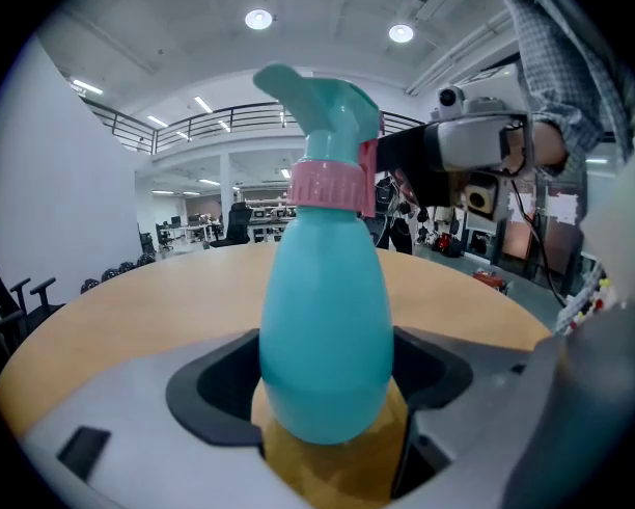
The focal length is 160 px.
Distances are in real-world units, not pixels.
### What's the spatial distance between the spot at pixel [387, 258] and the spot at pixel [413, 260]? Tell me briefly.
Somewhere around 7.9 cm.

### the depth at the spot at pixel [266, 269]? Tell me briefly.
37.3 cm or so.

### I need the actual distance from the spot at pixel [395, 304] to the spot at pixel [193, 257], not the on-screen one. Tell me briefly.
About 63.6 cm.

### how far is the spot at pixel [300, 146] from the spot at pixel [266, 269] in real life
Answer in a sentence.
I'd say 336.8 cm.

